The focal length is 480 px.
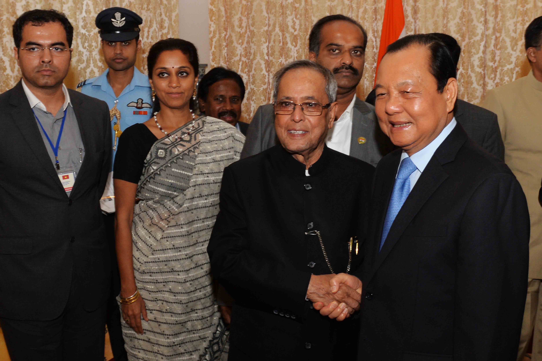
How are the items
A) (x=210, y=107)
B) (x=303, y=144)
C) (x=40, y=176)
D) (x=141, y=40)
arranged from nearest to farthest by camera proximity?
(x=303, y=144) → (x=40, y=176) → (x=210, y=107) → (x=141, y=40)

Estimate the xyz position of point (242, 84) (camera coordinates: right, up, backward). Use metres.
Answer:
(-0.21, 0.69, -3.43)

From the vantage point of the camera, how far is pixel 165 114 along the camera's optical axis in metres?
2.36

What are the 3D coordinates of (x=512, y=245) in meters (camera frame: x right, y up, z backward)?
(0.60, -0.16, -1.19)

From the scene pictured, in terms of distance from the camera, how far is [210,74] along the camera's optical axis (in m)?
3.36

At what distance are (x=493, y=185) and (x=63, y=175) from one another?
1818 mm

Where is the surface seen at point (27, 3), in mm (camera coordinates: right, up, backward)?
(-2157, 1568, -4223)

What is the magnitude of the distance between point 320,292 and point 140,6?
4033mm

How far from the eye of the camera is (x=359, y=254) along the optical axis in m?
1.68

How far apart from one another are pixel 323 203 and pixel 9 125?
1462 millimetres

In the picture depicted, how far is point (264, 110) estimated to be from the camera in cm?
229

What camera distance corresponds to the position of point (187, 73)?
237 cm

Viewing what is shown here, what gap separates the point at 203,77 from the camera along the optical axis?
340 cm

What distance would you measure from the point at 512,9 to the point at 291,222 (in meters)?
4.08

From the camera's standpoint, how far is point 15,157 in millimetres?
2090

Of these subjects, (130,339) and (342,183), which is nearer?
(342,183)

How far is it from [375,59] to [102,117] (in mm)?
3187

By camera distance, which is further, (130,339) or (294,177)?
(130,339)

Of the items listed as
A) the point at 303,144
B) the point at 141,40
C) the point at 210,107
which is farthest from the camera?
the point at 141,40

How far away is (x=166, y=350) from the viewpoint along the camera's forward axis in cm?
226

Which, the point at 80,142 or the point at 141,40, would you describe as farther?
the point at 141,40

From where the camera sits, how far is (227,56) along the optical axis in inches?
201

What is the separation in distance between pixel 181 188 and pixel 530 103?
208cm
